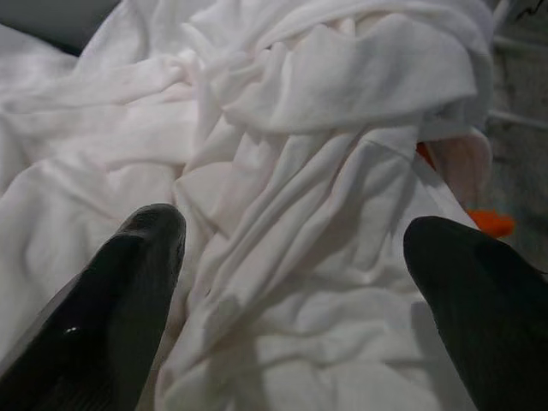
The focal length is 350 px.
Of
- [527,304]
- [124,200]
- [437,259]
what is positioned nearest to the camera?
[527,304]

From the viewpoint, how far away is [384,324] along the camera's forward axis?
13.9cm

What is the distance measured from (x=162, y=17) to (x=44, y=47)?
0.242ft

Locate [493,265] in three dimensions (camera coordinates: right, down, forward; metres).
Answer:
(0.045, 0.012, 0.070)

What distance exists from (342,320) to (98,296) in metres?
0.102

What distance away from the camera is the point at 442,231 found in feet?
0.283

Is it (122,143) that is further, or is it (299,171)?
(122,143)

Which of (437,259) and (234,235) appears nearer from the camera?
(437,259)

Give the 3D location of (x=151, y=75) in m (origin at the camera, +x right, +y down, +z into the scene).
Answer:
(-0.071, -0.074, 0.198)

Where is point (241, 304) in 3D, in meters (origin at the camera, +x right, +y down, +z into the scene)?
(-0.012, 0.036, 0.127)

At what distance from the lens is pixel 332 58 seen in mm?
121

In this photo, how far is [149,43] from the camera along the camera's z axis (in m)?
0.209

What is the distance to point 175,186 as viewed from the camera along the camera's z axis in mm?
161

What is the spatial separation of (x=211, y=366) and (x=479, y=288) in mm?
97

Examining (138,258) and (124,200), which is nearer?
(138,258)

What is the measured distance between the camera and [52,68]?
20.2cm

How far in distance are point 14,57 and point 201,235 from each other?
15.6 centimetres

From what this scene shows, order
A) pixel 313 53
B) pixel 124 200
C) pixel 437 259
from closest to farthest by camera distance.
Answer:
pixel 437 259
pixel 313 53
pixel 124 200

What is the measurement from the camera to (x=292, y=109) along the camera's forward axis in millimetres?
124

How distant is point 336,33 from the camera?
0.407ft

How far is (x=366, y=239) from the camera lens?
138mm

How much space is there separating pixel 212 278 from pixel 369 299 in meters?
0.065

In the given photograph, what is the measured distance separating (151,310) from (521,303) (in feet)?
0.243
